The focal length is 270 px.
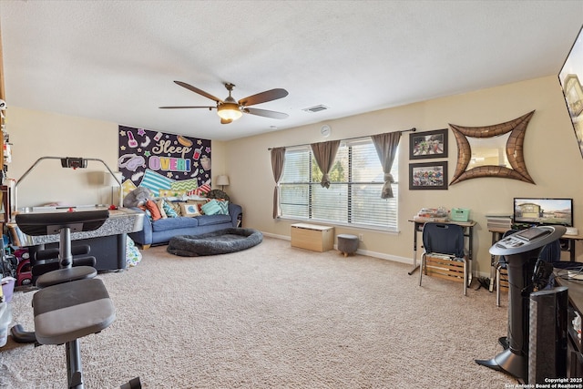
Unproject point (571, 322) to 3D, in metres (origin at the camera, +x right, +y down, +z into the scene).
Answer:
(1.33, 0.61, 1.26)

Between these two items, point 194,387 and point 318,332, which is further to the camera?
point 318,332

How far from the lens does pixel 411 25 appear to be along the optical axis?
82.8 inches

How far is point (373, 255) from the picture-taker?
4582 millimetres

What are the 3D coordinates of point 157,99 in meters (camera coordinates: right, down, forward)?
(-1.96, -1.38, 3.87)

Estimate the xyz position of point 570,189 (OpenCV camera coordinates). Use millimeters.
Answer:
(3154, -51, 2994)

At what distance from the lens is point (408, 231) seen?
4223mm

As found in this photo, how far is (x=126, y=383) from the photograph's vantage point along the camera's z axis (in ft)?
5.03

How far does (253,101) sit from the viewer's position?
2924 mm

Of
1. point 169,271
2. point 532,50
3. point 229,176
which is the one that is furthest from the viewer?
point 229,176

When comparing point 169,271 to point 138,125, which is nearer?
point 169,271

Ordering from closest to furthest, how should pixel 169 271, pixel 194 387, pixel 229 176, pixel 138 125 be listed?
pixel 194 387 → pixel 169 271 → pixel 138 125 → pixel 229 176

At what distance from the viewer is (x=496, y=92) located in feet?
11.2

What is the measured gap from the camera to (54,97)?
3846mm

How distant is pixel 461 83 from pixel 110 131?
6.13 metres

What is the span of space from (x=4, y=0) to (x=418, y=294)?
439 centimetres

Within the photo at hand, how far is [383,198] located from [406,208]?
1.29ft

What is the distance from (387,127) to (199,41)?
3184mm

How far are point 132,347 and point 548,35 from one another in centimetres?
421

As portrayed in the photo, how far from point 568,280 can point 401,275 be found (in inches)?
89.5

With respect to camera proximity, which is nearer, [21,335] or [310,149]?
[21,335]

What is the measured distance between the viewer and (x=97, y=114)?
4.73 metres

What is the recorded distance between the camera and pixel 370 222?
471 centimetres
